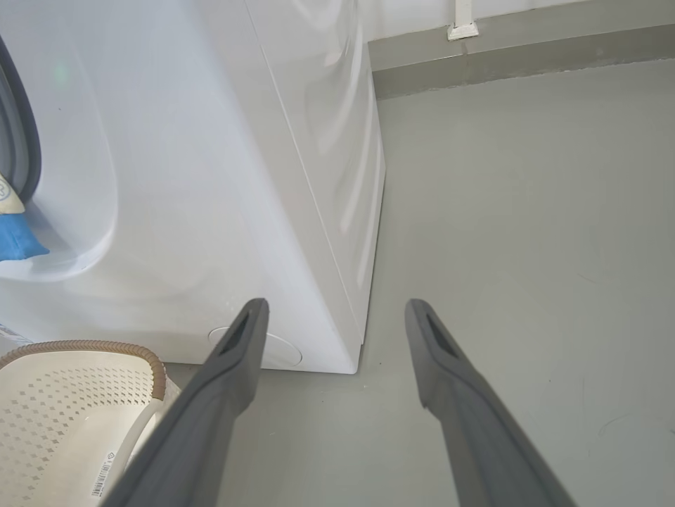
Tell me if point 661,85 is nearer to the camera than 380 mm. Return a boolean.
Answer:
false
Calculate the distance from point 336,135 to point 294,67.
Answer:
approximately 99 mm
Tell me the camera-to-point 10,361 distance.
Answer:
approximately 386 mm
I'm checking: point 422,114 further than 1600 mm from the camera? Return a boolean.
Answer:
false
